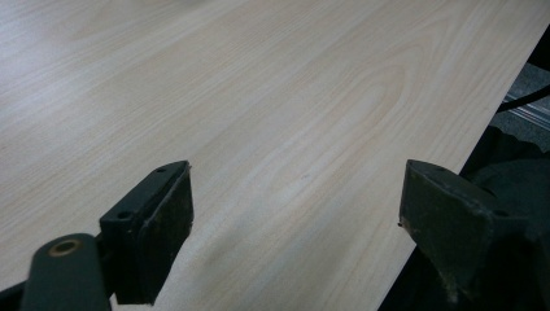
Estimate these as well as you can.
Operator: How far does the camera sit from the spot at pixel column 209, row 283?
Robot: 4.4 in.
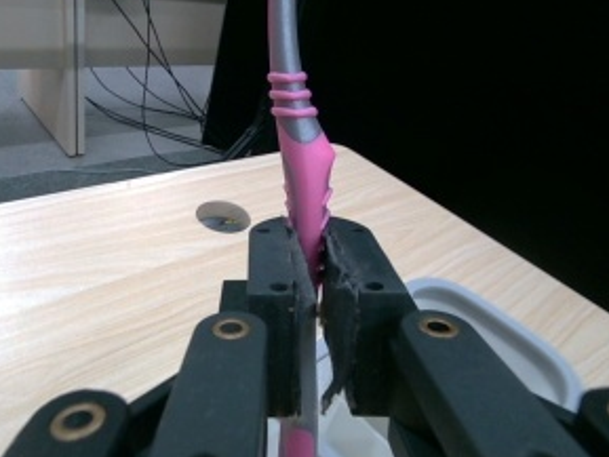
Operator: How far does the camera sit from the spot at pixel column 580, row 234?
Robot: 31.5 in.
